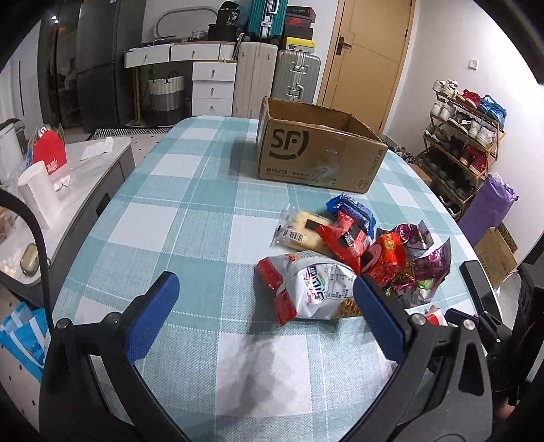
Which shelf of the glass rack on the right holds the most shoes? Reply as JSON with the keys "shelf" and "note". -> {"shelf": null, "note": "The shoe rack on the right is not glass; it has a wooden frame, and which shelf holds the most shoes is hard to tell."}
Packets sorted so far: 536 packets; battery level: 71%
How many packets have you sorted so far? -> 536 packets
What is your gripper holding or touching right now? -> Nothing; its jaws look empty
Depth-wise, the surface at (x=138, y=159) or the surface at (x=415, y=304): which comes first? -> surface at (x=415, y=304)
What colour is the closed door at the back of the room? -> Light brown
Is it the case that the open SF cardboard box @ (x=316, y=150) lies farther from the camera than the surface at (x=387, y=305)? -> yes
